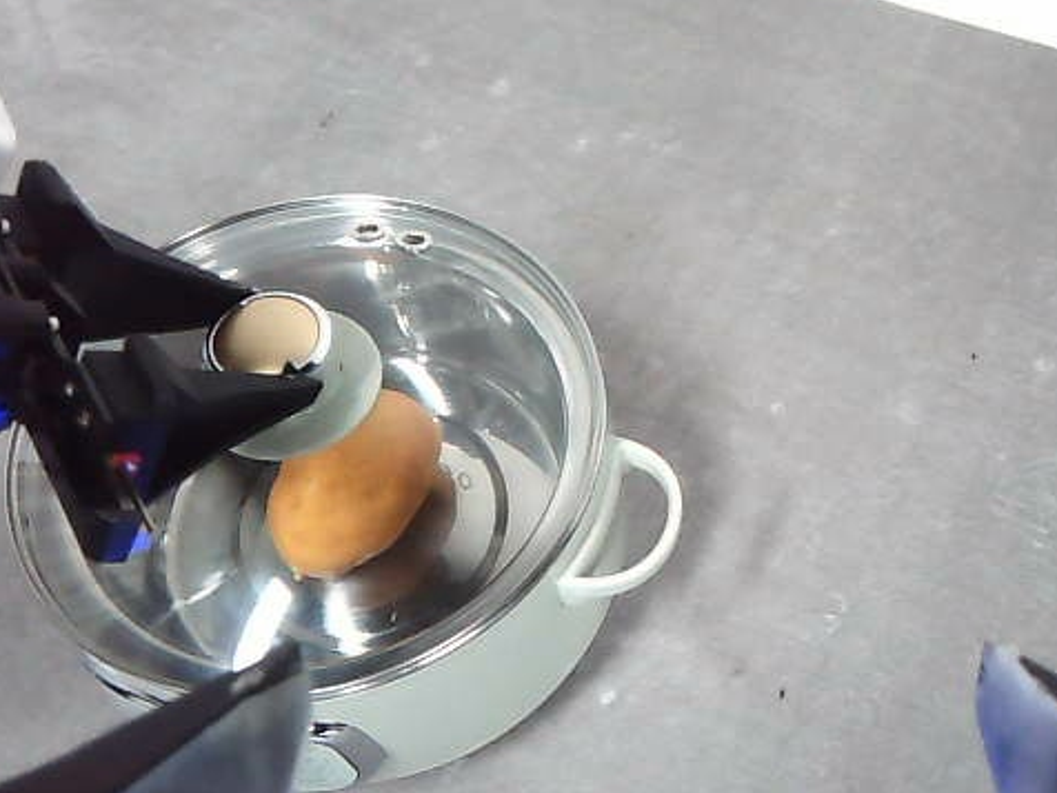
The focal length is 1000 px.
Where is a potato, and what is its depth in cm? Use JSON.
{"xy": [345, 500], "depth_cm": 42.8}
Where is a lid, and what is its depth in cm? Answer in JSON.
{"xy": [482, 338], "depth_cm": 46.9}
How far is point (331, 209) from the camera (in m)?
0.455
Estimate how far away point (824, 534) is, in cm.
53.3
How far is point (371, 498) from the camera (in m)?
0.434
